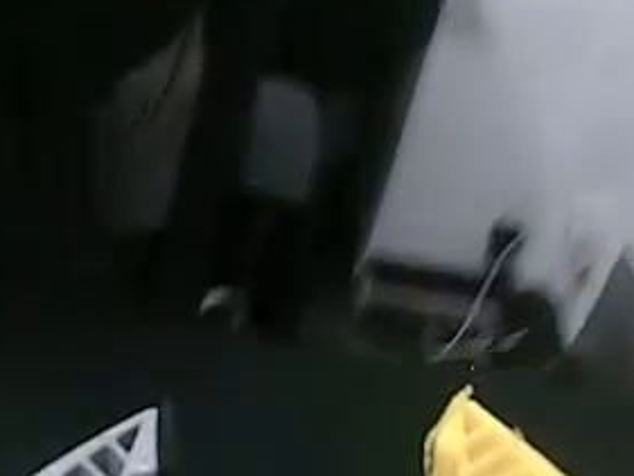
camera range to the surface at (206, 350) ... 49.8 cm
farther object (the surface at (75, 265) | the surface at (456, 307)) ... the surface at (456, 307)
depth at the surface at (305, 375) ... 50.1 cm
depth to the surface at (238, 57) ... 67.2 cm
